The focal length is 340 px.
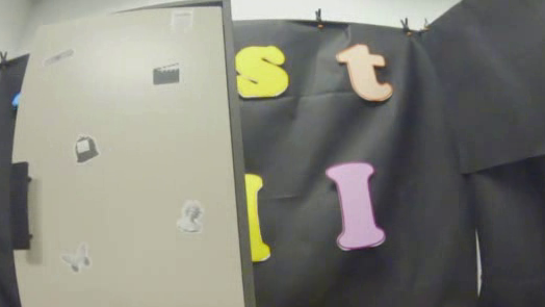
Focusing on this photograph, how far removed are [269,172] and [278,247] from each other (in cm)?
27.1

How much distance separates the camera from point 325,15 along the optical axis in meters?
1.332

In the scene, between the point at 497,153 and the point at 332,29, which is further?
the point at 332,29

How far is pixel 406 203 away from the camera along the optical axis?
3.361 feet

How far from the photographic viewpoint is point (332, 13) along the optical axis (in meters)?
1.341

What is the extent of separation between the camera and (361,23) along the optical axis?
1250mm

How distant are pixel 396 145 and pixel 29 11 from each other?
6.831 feet

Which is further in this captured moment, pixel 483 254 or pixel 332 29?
pixel 332 29

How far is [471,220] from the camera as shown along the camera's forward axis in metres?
0.965

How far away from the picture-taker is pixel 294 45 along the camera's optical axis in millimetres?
1208

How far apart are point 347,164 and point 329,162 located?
0.062m

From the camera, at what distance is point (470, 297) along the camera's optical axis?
0.899 meters

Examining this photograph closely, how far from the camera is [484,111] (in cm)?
88.8

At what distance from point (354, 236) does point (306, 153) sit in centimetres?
33.4

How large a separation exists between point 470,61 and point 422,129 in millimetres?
332

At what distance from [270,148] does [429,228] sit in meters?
0.603

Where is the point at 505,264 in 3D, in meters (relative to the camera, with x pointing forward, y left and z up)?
(0.770, -0.714, -0.322)

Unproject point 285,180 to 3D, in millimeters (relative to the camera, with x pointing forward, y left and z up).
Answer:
(1053, -42, -96)

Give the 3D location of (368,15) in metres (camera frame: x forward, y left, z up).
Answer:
(1.346, -0.431, 0.725)

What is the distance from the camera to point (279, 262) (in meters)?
0.971
